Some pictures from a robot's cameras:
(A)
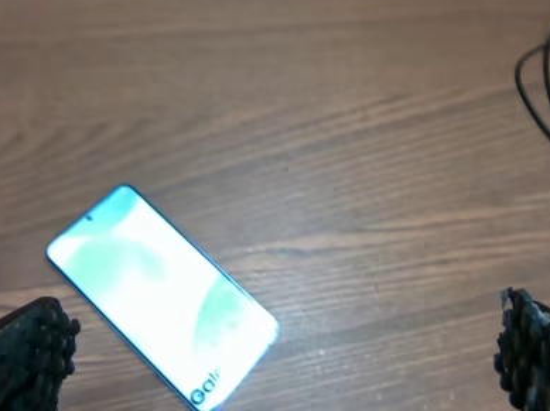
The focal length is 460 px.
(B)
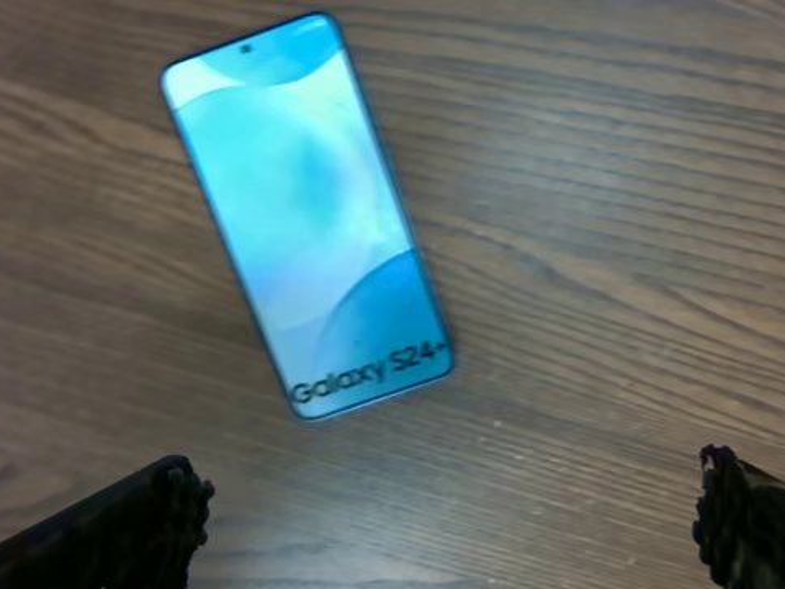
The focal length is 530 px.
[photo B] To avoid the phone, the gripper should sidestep right.
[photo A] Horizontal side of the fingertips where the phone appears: left
